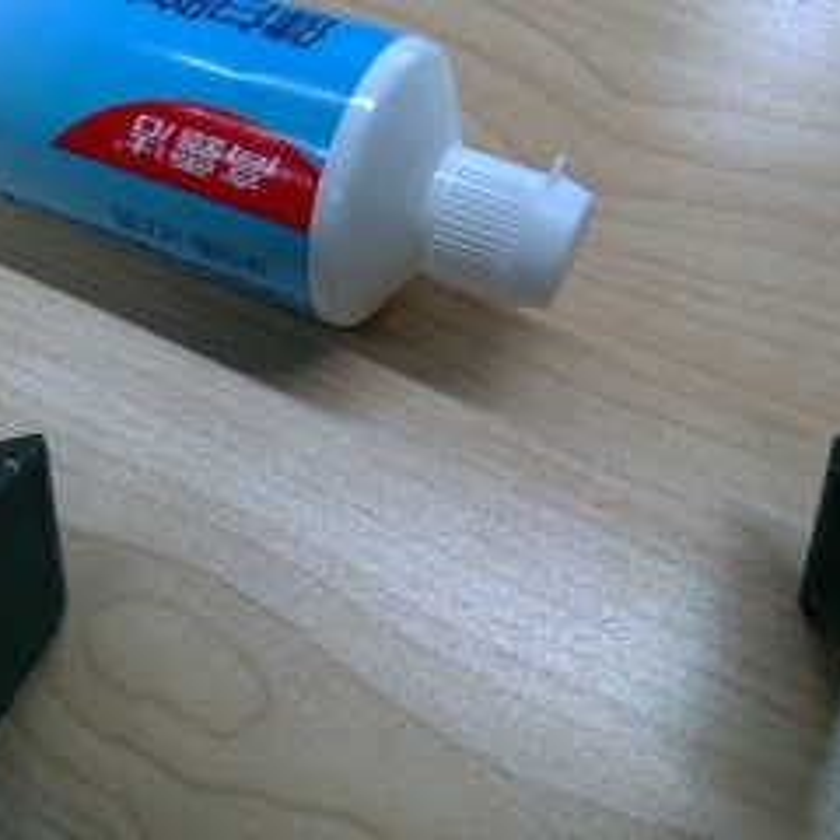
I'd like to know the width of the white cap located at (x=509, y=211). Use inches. 0.7
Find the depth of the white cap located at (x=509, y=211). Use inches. 3.6
